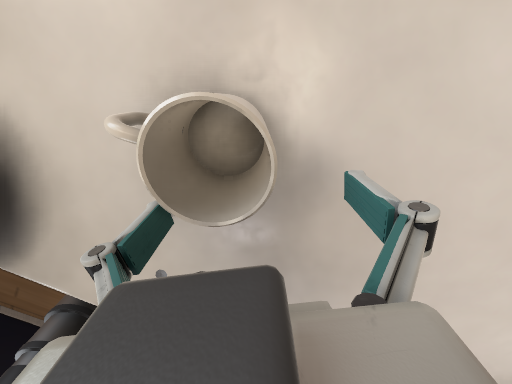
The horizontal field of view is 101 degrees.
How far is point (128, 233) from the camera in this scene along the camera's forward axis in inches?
5.18

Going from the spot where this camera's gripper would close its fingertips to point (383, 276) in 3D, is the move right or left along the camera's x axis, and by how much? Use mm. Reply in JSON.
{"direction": "right", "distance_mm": 46}

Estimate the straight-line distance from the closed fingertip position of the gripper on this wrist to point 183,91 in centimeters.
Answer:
12.6

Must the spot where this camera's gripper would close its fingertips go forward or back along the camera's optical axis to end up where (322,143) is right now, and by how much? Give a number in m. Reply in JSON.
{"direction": "forward", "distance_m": 0.050}

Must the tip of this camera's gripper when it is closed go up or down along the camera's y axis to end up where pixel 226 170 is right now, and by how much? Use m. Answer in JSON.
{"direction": "up", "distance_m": 0.029}

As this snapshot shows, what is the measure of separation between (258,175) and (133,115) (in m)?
0.111

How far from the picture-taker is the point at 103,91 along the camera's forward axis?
203 mm

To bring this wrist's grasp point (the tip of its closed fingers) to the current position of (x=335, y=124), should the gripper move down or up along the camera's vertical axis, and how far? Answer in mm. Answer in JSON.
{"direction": "up", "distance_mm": 74}

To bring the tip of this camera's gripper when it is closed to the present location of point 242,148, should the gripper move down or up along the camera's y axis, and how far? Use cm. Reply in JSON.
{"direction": "up", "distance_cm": 5.1}

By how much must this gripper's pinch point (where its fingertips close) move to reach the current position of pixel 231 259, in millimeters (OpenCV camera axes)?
(-33, 89, 120)

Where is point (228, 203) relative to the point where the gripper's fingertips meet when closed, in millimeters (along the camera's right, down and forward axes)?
(-21, 4, 4)

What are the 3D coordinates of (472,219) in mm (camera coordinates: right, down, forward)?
(269, 34, 262)

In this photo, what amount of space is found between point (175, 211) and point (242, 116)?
0.113 meters

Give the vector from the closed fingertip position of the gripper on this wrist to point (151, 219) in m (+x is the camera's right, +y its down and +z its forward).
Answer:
(-0.073, 0.014, -0.022)

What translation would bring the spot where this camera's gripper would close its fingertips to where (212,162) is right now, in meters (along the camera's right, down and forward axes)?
(-0.045, -0.037, 0.054)

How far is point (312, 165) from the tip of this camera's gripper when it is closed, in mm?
95

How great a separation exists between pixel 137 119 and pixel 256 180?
4.30 inches

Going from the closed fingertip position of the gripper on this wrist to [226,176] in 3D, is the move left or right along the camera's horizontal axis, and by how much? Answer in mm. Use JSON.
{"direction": "left", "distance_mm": 31}

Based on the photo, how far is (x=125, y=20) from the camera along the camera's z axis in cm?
17.9

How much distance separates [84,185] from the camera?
246mm
